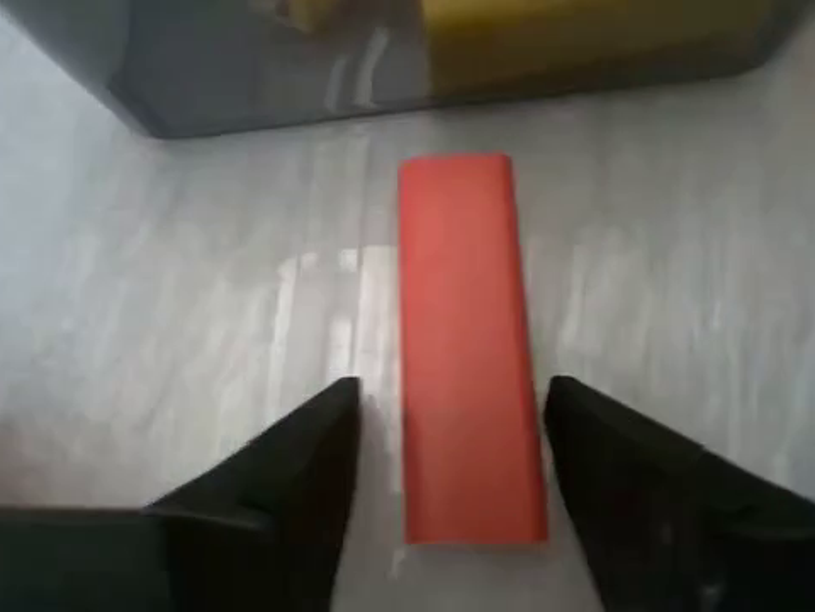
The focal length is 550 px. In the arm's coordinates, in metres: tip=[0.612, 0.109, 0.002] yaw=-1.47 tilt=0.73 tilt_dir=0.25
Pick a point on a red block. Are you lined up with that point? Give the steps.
Red block: at (469, 342)
Going straight down, the gripper lands at: (439, 407)
Error right in the image ≈ 0.006 m
Error up in the image ≈ 0.007 m
Image right, in the arm's axes = (cos(yaw), sin(yaw)) = (cos(-1.47), sin(-1.47)) = (0.101, -0.995)
Image up, in the arm's axes = (-sin(yaw), cos(yaw)) = (0.995, 0.101)
Move = error right × image right + error up × image up = 0.006 × (0.101, -0.995) + 0.007 × (0.995, 0.101) = (0.008, -0.005) m
Goal = tip + move = (0.612, 0.109) + (0.008, -0.005) = (0.620, 0.104) m
Length of the move = √(0.008² + (-0.005)²) = 0.009 m
Lined up (within 0.02 m)? 0.009 < 0.02, so yes
